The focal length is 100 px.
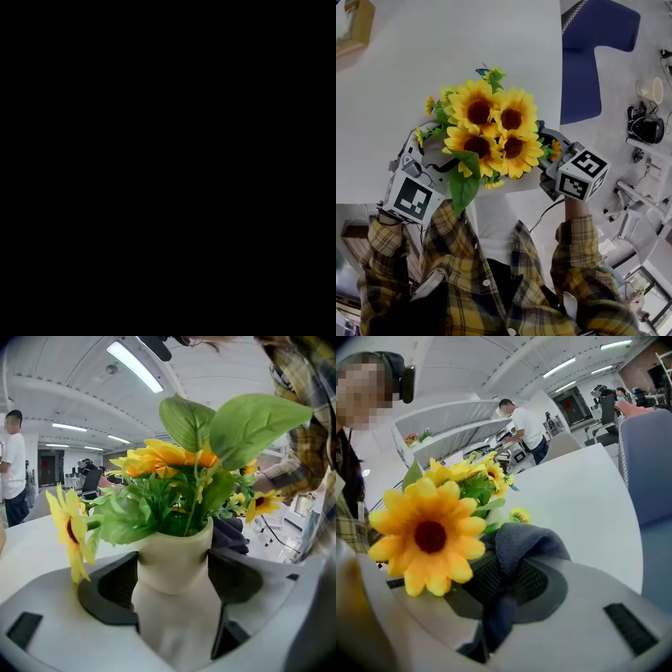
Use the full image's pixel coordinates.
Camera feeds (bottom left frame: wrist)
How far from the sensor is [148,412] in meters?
2.41

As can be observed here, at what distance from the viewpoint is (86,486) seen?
56.70 inches

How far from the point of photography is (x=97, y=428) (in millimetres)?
3052

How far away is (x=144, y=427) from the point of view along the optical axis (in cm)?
333.8

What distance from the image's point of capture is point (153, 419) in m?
2.83

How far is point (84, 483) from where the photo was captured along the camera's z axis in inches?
57.87

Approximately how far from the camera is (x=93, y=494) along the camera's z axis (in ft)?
4.72

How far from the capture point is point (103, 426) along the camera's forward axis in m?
3.03
